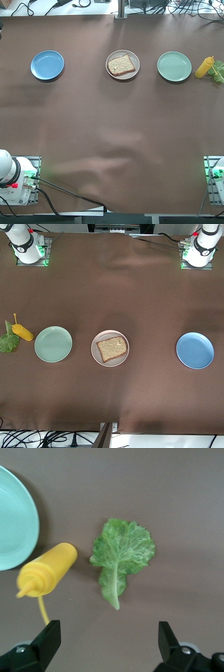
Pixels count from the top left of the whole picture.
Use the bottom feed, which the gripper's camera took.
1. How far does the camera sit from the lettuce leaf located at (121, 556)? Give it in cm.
34.4 centimeters, roughly.
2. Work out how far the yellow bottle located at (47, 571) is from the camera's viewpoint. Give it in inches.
That's 9.2 inches.
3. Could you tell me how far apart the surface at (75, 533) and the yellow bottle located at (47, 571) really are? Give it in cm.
I get 14.2 centimeters.
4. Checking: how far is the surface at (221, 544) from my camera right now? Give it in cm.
The surface at (221, 544) sits about 34.2 centimeters away.
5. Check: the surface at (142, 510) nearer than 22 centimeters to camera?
no
